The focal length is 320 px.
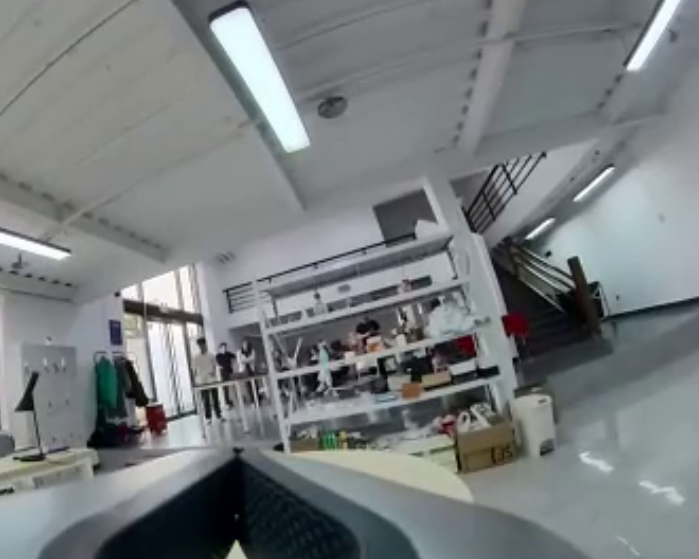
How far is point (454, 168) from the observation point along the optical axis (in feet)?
11.003

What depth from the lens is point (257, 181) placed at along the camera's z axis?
2899 millimetres

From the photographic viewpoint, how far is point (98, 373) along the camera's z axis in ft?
11.662

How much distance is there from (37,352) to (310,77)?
4094 mm

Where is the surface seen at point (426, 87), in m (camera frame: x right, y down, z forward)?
(0.682, -1.503, 2.438)

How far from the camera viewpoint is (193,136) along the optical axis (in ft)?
6.755

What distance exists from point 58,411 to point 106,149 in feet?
10.791

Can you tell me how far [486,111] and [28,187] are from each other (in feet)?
12.766

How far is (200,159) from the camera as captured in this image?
2.310 m

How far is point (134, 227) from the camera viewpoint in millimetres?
2817

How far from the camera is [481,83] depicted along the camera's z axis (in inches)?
95.21

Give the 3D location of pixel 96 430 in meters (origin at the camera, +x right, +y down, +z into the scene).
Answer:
(-3.561, 2.290, 3.375)

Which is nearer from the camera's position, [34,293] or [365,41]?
[365,41]

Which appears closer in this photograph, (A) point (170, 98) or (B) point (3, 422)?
(A) point (170, 98)

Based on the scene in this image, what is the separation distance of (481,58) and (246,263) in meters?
5.594

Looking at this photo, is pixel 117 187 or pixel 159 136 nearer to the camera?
pixel 159 136

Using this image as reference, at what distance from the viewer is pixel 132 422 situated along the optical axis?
12.496 ft

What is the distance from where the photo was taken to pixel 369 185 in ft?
11.256

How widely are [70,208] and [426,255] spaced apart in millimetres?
3462

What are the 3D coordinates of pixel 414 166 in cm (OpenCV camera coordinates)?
(70.8, -117.6, 339.6)

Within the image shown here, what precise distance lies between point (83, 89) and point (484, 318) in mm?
3268

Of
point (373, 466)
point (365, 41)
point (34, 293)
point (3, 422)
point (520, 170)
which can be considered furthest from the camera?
point (520, 170)

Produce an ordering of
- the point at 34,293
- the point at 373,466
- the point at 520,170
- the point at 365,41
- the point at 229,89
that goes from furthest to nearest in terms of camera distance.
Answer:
1. the point at 520,170
2. the point at 34,293
3. the point at 365,41
4. the point at 229,89
5. the point at 373,466
